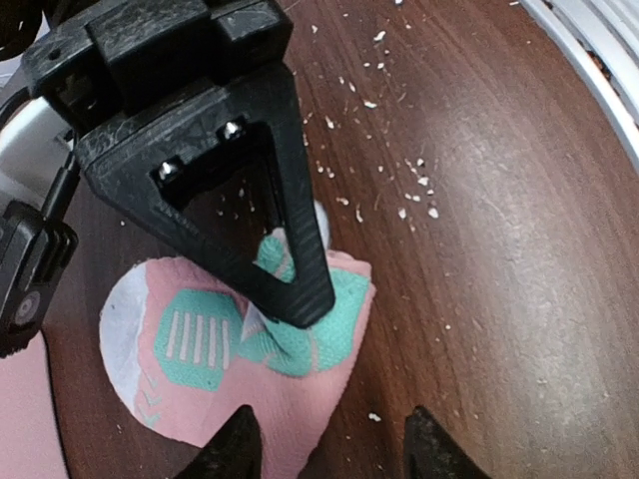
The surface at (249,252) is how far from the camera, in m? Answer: roughly 0.155 metres
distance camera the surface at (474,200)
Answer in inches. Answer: roughly 5.1 inches
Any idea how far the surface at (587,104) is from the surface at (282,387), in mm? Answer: roughly 187 millimetres
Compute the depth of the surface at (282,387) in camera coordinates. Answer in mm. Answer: roughly 114 millimetres
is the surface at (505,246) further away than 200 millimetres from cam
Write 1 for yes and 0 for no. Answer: 0
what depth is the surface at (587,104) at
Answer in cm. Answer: roughly 12.0 centimetres
